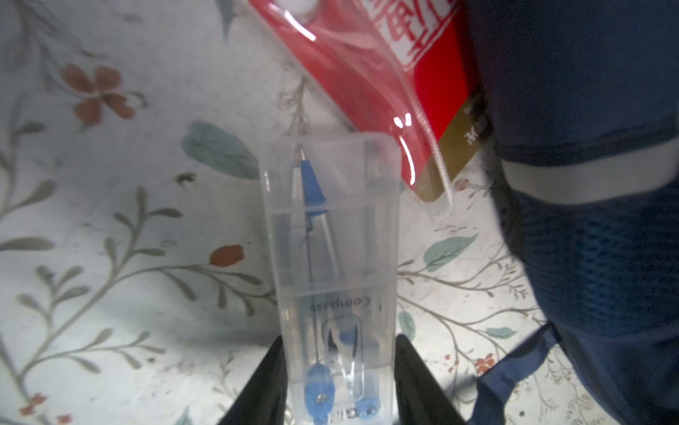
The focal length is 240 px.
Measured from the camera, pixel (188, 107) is 7.0 centimetres away.
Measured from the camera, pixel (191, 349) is 8.9 centimetres away.
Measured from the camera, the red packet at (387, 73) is 7.6 centimetres away.
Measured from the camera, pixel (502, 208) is 11.9 centimetres away.
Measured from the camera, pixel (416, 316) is 12.1 centimetres away.
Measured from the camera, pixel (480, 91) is 8.8 centimetres away.
